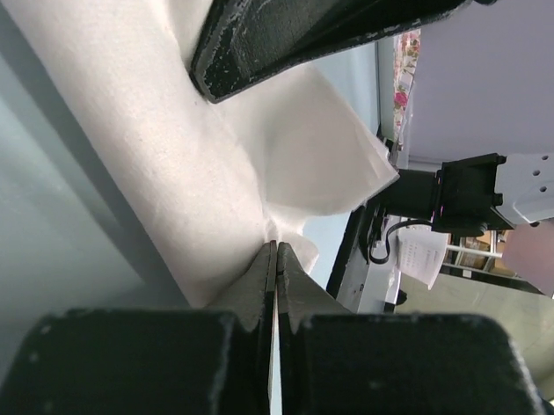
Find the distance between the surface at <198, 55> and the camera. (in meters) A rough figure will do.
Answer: Approximately 0.09 meters.
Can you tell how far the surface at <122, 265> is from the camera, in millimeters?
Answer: It's roughly 91 millimeters from the lens.
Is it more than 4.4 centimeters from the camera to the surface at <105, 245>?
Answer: Yes
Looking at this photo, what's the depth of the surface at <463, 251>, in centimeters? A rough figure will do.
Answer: About 394 centimeters.
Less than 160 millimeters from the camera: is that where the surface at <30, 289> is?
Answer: Yes
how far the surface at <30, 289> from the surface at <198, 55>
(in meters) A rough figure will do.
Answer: Around 0.07 meters, point to point.
